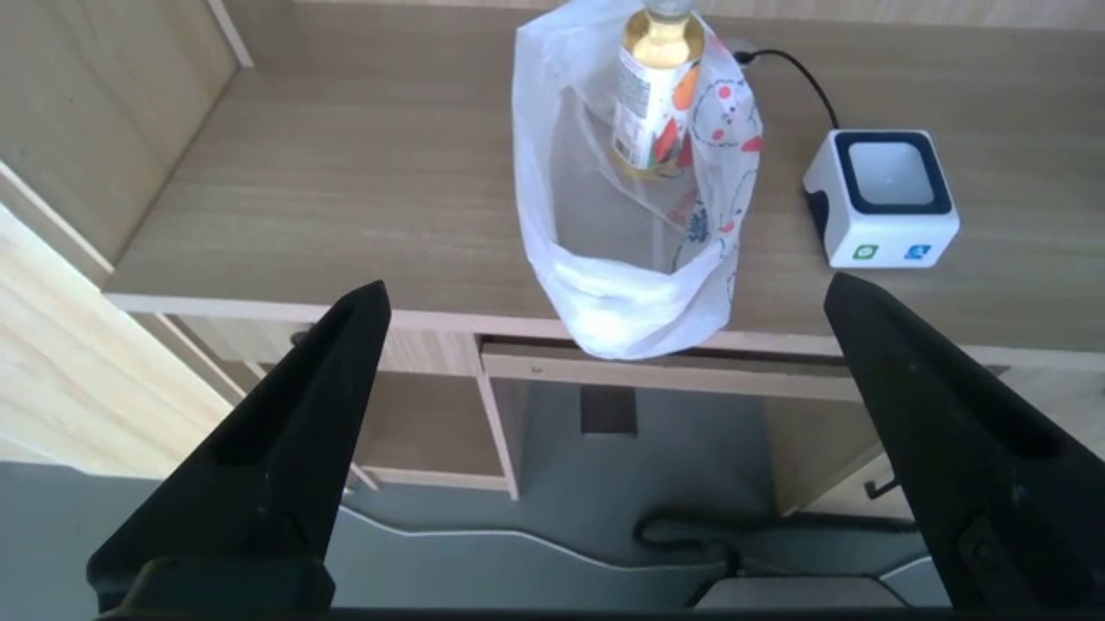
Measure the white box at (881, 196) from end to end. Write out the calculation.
Physical size: about 12.1 cm
Edge pixels: (881, 130), (881, 266)
Size in pixels = 266 - 130 = 136 px
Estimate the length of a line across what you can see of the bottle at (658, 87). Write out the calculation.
Physical size: about 6.5 cm
Edge pixels: (619, 84), (694, 91)
Size in pixels = sqrt((694 - 619)^2 + (91 - 84)^2) = 75 px
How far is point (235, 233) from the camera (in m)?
0.528
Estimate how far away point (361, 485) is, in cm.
111.2
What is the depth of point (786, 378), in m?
0.557
